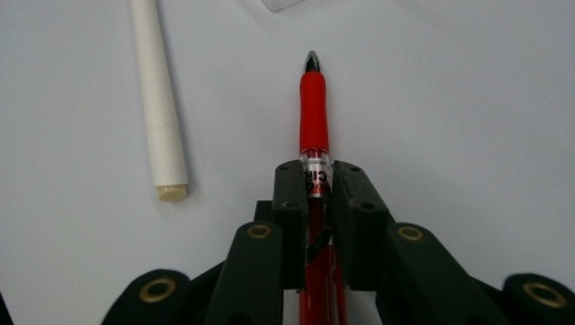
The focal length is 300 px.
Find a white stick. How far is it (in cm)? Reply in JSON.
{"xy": [157, 102], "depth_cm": 12.9}
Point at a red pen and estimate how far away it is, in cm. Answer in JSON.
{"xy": [312, 102], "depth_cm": 11.0}
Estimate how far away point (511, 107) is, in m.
0.13
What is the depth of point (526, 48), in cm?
14.5
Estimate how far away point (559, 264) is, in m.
0.10
